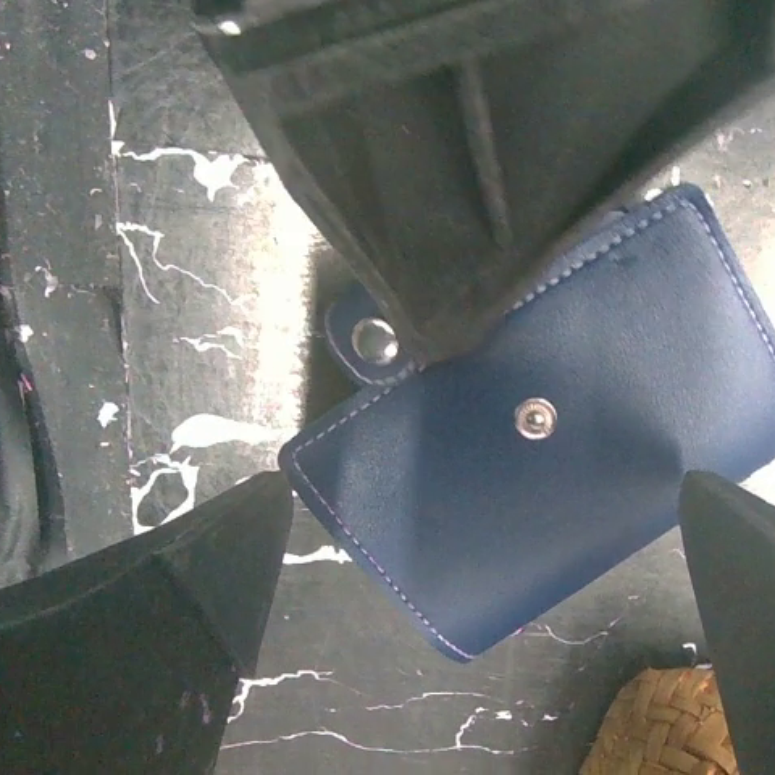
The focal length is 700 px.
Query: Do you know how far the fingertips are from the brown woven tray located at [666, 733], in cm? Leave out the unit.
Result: 9.0
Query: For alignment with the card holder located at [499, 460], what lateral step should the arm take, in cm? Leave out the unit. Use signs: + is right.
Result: 0.9
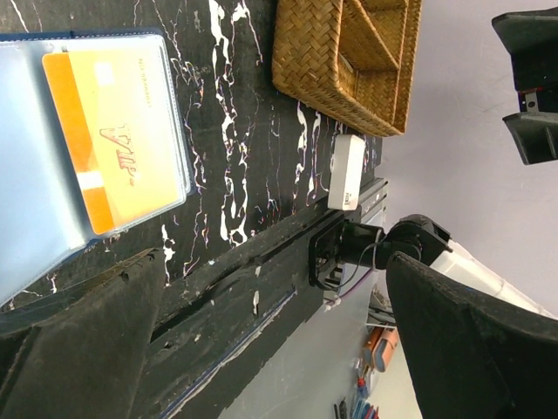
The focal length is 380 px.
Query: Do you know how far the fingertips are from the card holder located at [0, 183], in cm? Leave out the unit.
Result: 10.8
